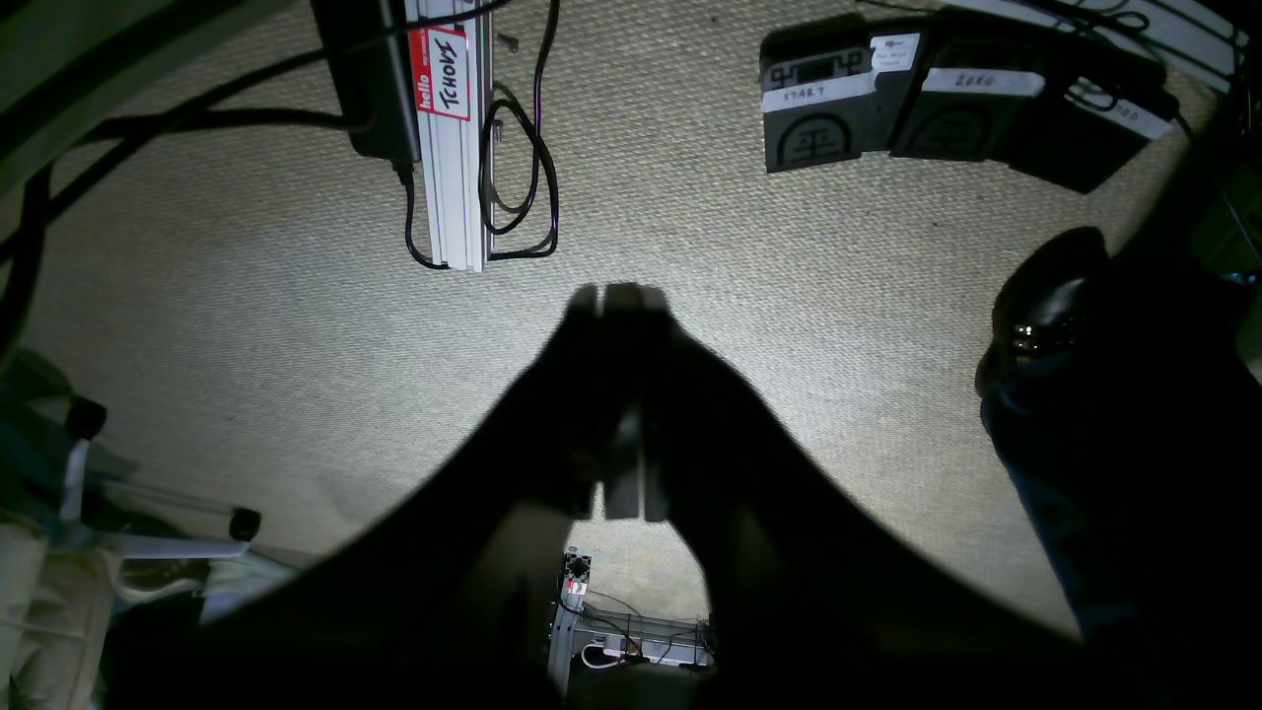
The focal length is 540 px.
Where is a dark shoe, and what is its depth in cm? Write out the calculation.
Position in the image: (1053, 289)
Edges: (1001, 380), (1092, 227)
Apparent span = √((1092 − 1001)² + (380 − 227)²) = 178 px
Physical span ≈ 19.7 cm
Distance from the camera = focal length × physical span / apparent span = 540 × 19.7 / 178 = 59.8 cm
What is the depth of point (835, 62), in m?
0.46
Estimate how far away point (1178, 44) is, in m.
0.45
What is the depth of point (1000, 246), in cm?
62.3
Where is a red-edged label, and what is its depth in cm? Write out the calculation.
Position in the image: (440, 45)
Edges: (414, 76), (468, 72)
Apparent span = √((468 − 414)² + (76 − 72)²) = 54 px
Physical span ≈ 5.0 cm
Distance from the camera = focal length × physical span / apparent span = 540 × 5.0 / 54 = 50.0 cm
